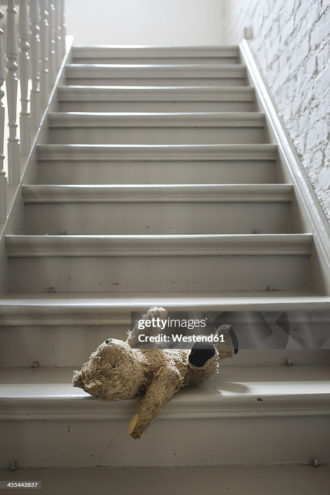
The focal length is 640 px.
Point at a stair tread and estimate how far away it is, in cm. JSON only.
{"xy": [159, 243], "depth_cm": 181.8}
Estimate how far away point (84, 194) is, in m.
2.02
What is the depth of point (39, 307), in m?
1.58
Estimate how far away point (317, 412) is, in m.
1.42
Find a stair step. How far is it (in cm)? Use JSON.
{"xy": [159, 264], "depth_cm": 183.4}
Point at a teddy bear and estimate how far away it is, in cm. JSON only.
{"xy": [149, 369], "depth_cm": 137.4}
